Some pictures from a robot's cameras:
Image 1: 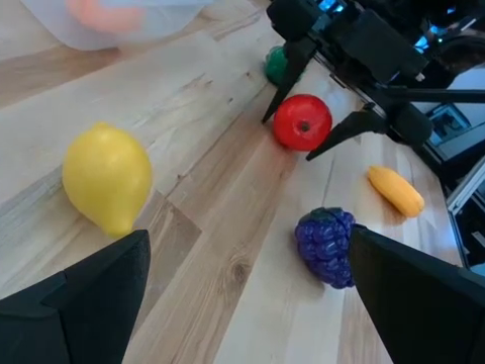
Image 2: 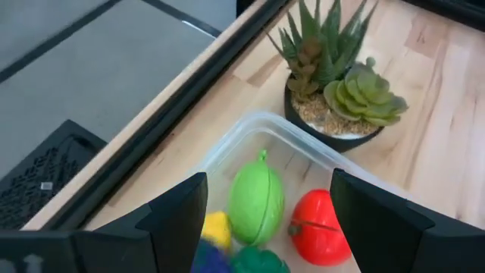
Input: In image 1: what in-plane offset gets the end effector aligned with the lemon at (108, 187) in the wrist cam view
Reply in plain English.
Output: The in-plane displacement between the gripper axis and the lemon at (108, 187) amounts to 6.0 centimetres to the left and 0.3 centimetres up.
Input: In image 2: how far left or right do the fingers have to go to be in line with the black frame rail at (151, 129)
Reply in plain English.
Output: To be in line with the black frame rail at (151, 129), the fingertips should slide 10.6 centimetres to the left.
